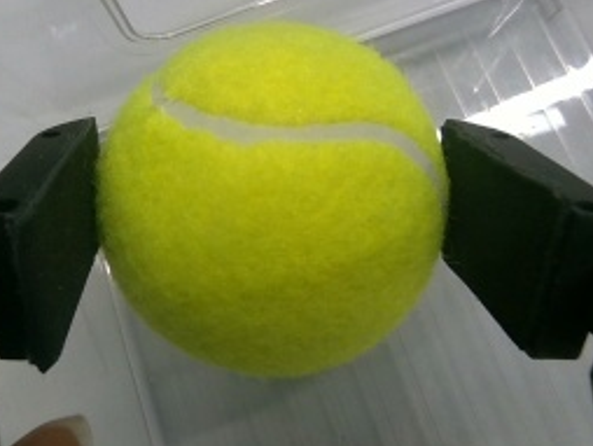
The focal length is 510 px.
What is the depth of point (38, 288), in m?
0.07
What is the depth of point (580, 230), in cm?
6.9
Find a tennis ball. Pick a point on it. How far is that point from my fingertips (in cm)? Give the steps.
Where the fingertips would meet: pixel (258, 176), depth ≈ 10.8 cm
Tennis ball: pixel (274, 187), depth ≈ 6.4 cm
Ahead = object depth - fingertip depth = 6.4 - 10.8 = -4.4 cm
Right of the fingertips ≈ 0.0 cm
Down from the fingertips ≈ 0.3 cm
Straight-line distance = √(ahead² + right² + down²) = √((-4.4)² + 0.0² + 0.3²) = 4.4 cm
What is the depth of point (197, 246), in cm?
6.8
